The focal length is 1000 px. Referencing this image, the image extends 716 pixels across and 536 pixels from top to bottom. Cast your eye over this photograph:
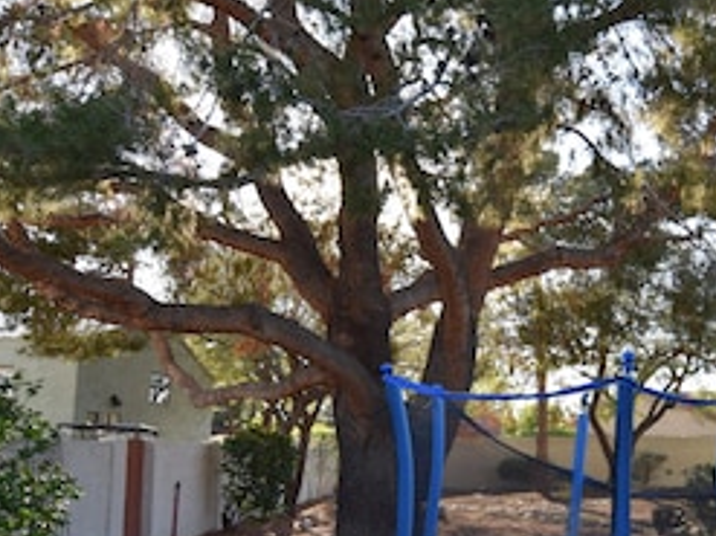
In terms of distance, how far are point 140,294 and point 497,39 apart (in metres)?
3.26

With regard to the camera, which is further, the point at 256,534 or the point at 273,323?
the point at 256,534

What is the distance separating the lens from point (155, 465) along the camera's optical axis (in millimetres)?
12495

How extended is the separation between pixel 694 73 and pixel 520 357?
47.9 ft

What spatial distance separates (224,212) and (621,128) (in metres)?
3.04

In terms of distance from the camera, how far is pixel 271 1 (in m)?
7.25

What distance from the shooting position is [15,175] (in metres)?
5.73

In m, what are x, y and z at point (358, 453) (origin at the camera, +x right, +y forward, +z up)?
(0.02, 8.35, -1.55)

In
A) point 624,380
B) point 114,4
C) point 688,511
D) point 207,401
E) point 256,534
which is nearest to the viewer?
point 624,380

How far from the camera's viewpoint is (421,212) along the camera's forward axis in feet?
23.0

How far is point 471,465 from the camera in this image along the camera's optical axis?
5.35 m

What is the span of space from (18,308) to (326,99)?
5584mm

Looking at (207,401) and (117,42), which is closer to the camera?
(117,42)

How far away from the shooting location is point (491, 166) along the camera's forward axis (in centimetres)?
660

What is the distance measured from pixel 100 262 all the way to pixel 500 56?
4.64 meters

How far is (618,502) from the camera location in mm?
3535

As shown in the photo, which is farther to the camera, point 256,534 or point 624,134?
point 256,534

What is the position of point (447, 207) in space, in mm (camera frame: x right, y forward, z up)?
(602, 6560, 392)

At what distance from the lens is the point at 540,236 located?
1013cm

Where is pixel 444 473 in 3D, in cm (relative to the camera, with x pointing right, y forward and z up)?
(44, 497, -104)

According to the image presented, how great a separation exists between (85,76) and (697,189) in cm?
418

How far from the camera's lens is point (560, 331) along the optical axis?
17.9 metres

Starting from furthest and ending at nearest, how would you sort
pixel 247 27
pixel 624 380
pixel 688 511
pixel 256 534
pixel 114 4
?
1. pixel 256 534
2. pixel 247 27
3. pixel 114 4
4. pixel 688 511
5. pixel 624 380
